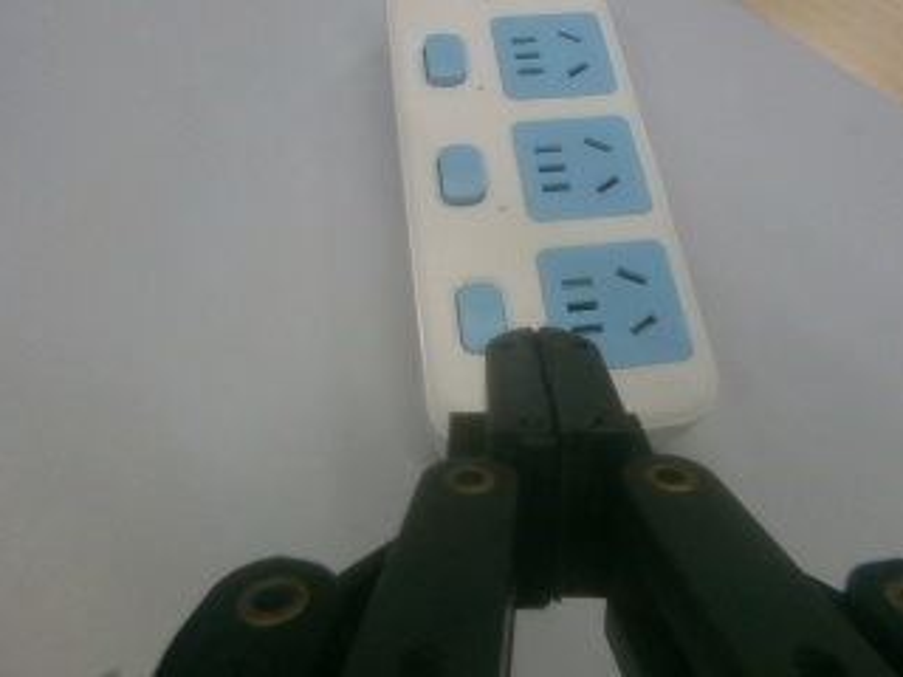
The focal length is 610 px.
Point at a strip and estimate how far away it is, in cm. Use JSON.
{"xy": [492, 235], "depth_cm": 16.1}
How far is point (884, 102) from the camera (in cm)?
22.9
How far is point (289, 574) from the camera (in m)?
0.061
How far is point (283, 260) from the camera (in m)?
0.187
